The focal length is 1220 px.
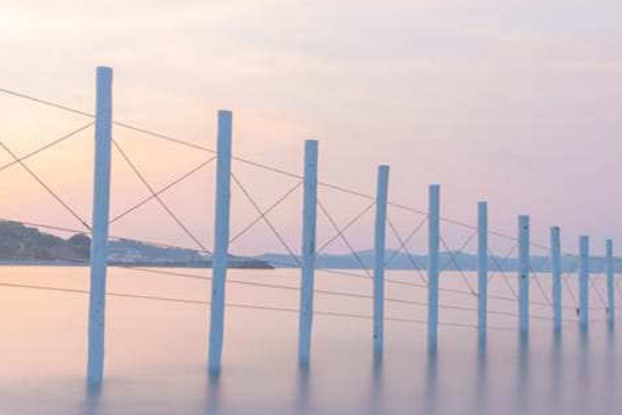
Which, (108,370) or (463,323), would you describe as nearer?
(108,370)

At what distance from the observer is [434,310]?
72.4 ft

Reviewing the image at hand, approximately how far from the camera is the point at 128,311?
33304mm

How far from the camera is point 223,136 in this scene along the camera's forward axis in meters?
15.4

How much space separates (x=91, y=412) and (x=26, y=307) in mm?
23511

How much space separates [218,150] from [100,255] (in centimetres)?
267

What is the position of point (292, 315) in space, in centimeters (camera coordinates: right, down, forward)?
(-49, 299, 3387)

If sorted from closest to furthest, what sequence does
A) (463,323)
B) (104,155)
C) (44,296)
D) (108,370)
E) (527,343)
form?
(104,155)
(108,370)
(527,343)
(463,323)
(44,296)

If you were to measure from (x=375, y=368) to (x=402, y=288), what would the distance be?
47544 mm

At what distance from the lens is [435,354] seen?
20086mm

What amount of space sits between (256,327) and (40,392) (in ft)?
47.5

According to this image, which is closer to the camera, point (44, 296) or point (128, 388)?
point (128, 388)

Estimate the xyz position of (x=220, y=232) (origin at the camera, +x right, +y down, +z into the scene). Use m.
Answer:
(-1.11, 0.31, 15.20)

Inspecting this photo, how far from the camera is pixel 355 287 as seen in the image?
3139 inches

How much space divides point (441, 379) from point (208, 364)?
302 cm

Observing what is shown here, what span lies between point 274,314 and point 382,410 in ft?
71.9

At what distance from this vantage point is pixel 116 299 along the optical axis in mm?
41023

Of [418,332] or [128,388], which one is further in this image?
[418,332]

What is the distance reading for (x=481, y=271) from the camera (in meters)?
24.3

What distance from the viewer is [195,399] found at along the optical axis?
12857mm

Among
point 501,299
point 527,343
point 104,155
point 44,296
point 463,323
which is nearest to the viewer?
point 104,155

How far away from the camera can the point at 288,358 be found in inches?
743

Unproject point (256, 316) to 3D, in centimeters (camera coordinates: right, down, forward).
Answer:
(-140, 285, 3193)
